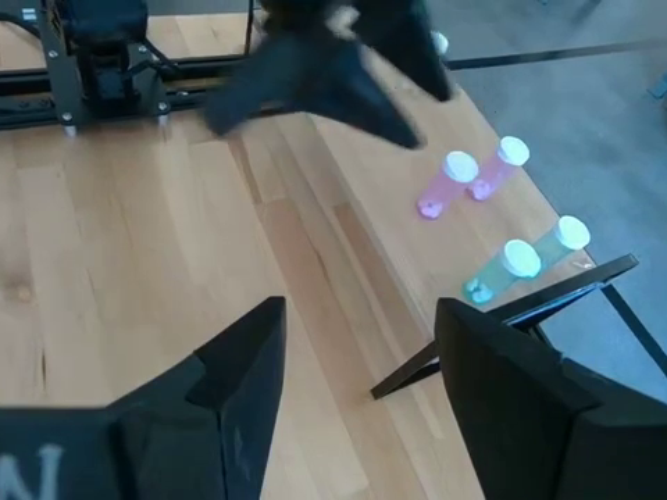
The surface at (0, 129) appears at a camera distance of 49 centimetres.
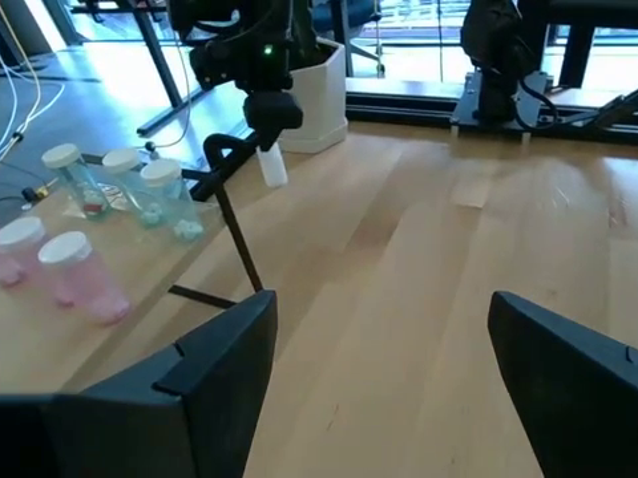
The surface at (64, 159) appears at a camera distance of 35 centimetres.
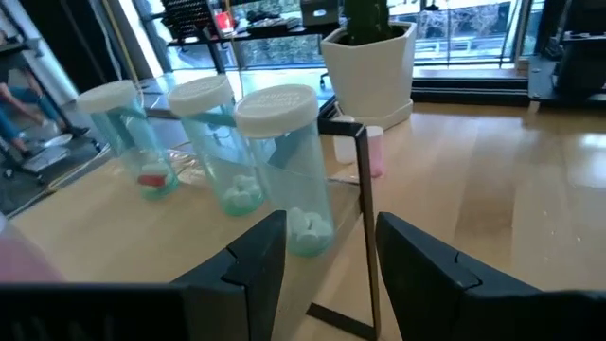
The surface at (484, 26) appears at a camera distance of 273 centimetres.
